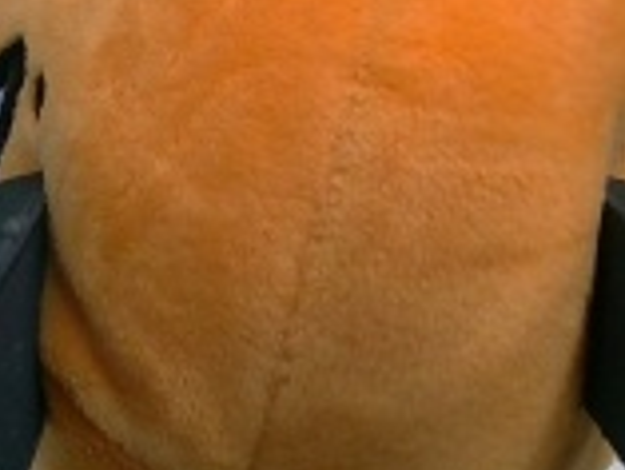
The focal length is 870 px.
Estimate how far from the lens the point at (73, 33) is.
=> 8 centimetres
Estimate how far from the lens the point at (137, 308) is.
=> 7 centimetres
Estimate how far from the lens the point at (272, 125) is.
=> 7 centimetres
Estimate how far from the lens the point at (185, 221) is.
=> 7 centimetres
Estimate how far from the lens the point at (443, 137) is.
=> 7 centimetres
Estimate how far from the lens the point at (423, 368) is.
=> 7 centimetres
